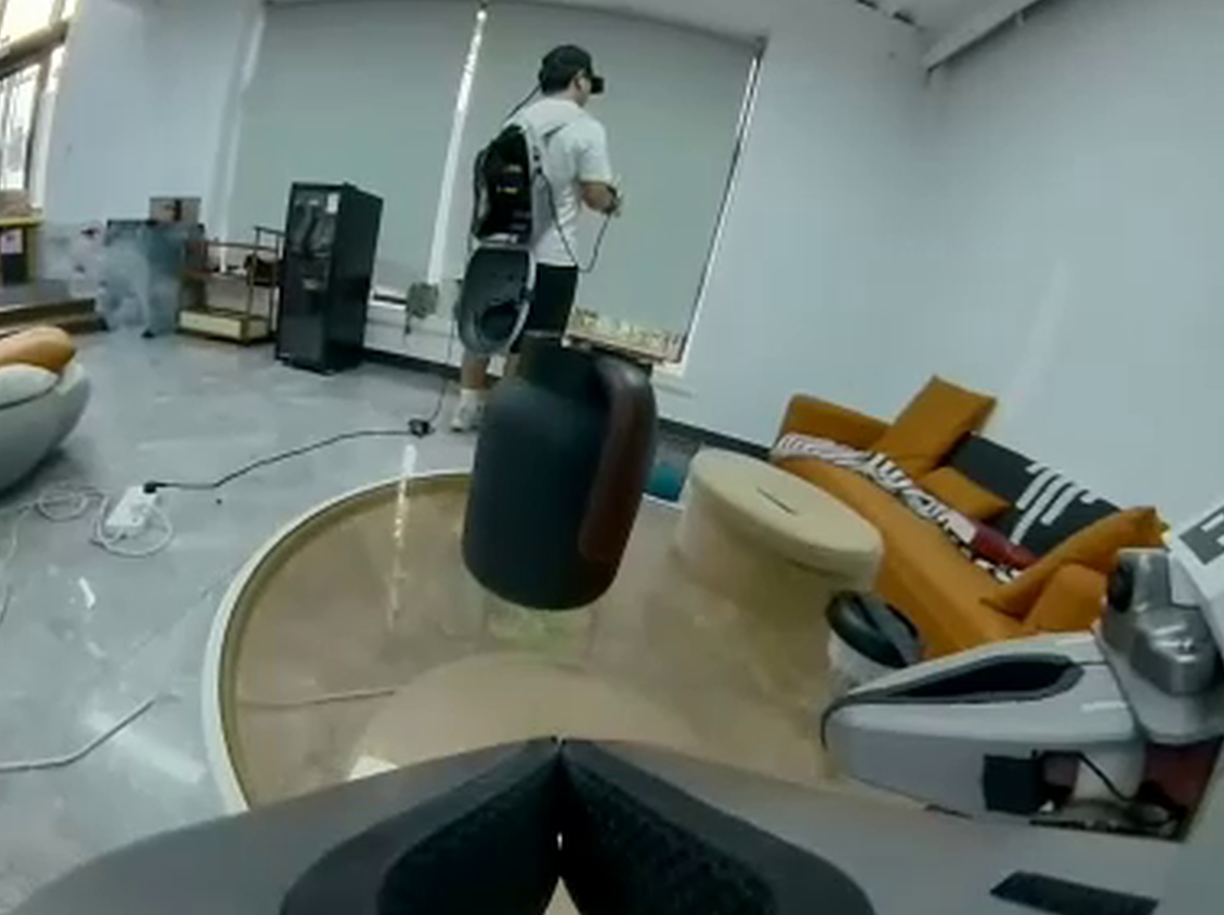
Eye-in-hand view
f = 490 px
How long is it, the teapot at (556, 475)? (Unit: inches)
About 7.3 inches

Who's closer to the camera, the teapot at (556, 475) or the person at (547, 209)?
The teapot

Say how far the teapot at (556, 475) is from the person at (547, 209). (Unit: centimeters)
About 180.5 centimeters

